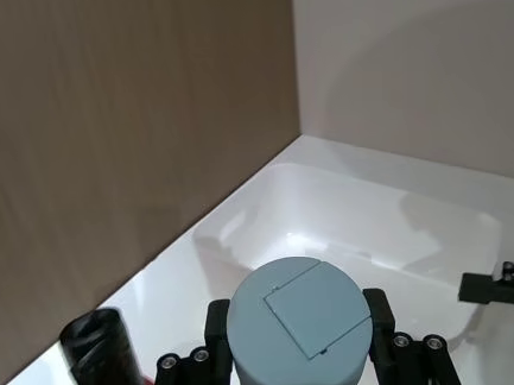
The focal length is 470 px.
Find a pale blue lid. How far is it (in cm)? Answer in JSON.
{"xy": [298, 321], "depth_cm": 16.6}
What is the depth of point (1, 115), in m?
0.441
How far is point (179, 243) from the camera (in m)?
0.687
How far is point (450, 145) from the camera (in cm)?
80.3
